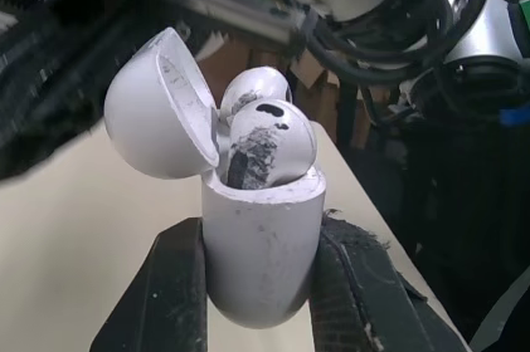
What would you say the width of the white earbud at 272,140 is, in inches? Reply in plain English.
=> roughly 0.5 inches
